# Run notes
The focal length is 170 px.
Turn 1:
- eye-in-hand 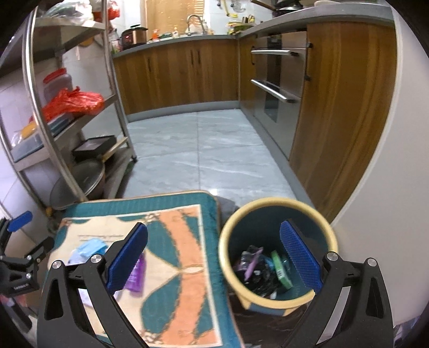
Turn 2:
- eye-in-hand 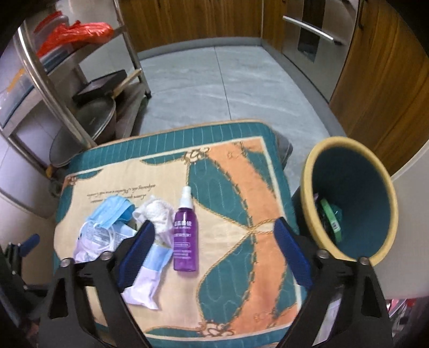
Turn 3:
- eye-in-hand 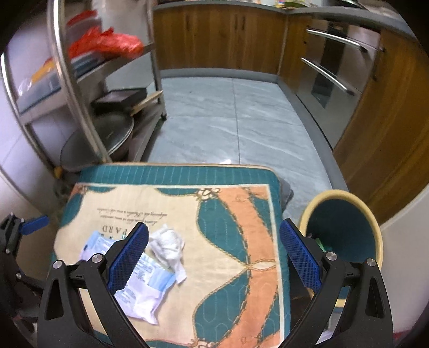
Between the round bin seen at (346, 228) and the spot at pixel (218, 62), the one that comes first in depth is the round bin seen at (346, 228).
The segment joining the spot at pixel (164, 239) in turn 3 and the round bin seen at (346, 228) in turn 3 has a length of 440 mm.
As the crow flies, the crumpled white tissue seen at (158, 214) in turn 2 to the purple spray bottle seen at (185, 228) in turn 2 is 41 mm.
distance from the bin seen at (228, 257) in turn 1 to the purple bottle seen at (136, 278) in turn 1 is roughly 189 mm
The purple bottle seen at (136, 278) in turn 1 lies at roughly 252 mm from the camera.
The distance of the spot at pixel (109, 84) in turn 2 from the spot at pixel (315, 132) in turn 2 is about 906 mm.
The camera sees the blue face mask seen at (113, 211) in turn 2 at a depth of 216 mm.
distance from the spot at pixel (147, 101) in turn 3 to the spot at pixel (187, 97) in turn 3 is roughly 525 mm
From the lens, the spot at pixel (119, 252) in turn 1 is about 70 mm away.
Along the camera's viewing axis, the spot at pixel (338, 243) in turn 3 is 353 mm out.
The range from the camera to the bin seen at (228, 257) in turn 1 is 285 mm.
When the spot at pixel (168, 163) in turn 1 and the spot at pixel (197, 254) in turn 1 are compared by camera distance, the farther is the spot at pixel (168, 163) in turn 1.
